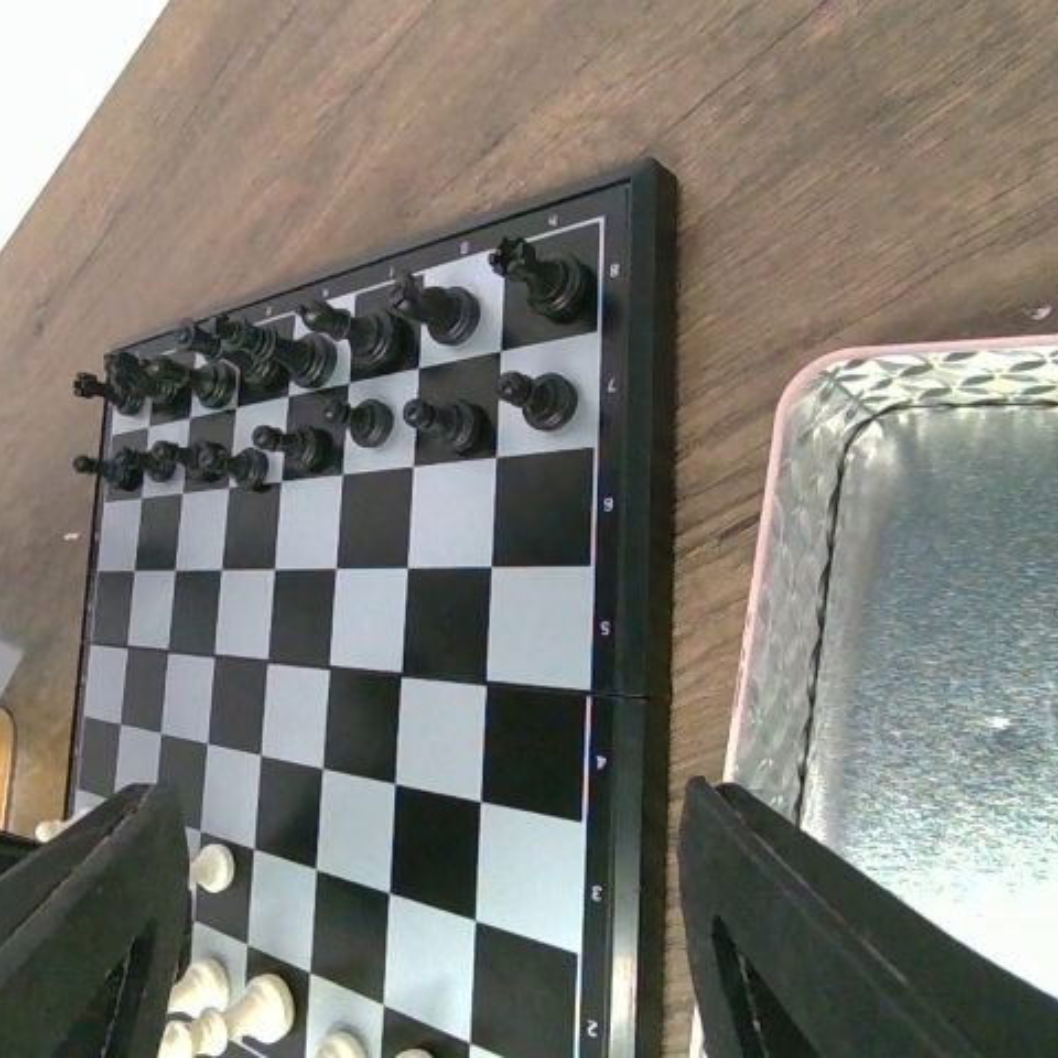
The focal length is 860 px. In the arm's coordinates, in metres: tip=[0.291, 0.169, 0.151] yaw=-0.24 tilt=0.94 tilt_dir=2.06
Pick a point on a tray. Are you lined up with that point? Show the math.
Tray: at (933, 693)
Where the gripper would land, going straight down: (829, 774)
Gap right in the image ≈ 0.023 m
Gap up in the image ≈ 0.017 m
Image right, in the arm's axes = (cos(yaw), sin(yaw)) = (cos(-0.24), sin(-0.24)) = (0.971, -0.238)
Image up, in the arm's axes = (-sin(yaw), cos(yaw)) = (0.238, 0.971)
Move = gap right × image right + gap up × image up = 0.023 × (0.971, -0.238) + 0.017 × (0.238, 0.971) = (0.026, 0.011) m
Target = tip + move = (0.291, 0.169) + (0.026, 0.011) = (0.317, 0.180) m
Distance to move = √(0.026² + 0.011²) = 0.028 m
Lined up (within 0.02 m)? 0.028 ≥ 0.02, so no
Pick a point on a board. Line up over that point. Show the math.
Board: at (389, 662)
Where the gripper would land, going straight down: (829, 774)
Gap right in the image ≈ -0.120 m
Gap up in the image ≈ 0.028 m
Image right, in the arm's axes = (cos(yaw), sin(yaw)) = (cos(-0.24), sin(-0.24)) = (0.971, -0.238)
Image up, in the arm's axes = (-sin(yaw), cos(yaw)) = (0.238, 0.971)
Move = gap right × image right + gap up × image up = -0.120 × (0.971, -0.238) + 0.028 × (0.238, 0.971) = (-0.110, 0.056) m
Target = tip + move = (0.291, 0.169) + (-0.110, 0.056) = (0.181, 0.225) m
Distance to move = √((-0.110)² + 0.056²) = 0.123 m
Lined up to begin with (within 0.02 m)? 0.123 ≥ 0.02, so no
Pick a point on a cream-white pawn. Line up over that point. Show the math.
Cream-white pawn: at (212, 869)
Where the gripper would land, going straight down: (829, 774)
Gap right in the image ≈ -0.203 m
Gap up in the image ≈ -0.041 m
Image right, in the arm's axes = (cos(yaw), sin(yaw)) = (cos(-0.24), sin(-0.24)) = (0.971, -0.238)
Image up, in the arm's axes = (-sin(yaw), cos(yaw)) = (0.238, 0.971)
Move = gap right × image right + gap up × image up = -0.203 × (0.971, -0.238) + (-0.041) × (0.238, 0.971) = (-0.207, 0.009) m
Target = tip + move = (0.291, 0.169) + (-0.207, 0.009) = (0.084, 0.178) m
Distance to move = √((-0.207)² + 0.009²) = 0.207 m
Lined up to begin with (within 0.02 m)? 0.207 ≥ 0.02, so no
